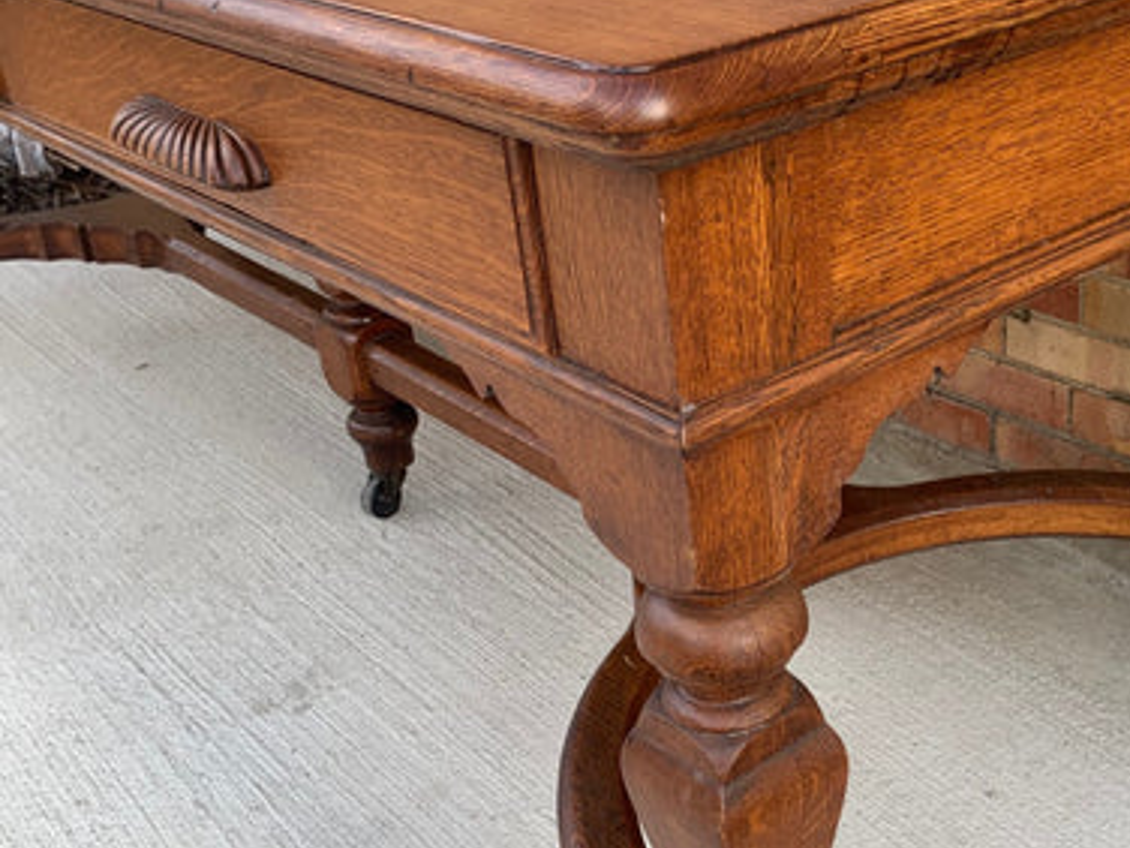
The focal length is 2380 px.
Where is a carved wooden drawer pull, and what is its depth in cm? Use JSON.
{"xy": [187, 145], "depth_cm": 149.5}
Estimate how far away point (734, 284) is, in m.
1.232
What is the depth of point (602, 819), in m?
1.781
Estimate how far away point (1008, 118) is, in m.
1.330
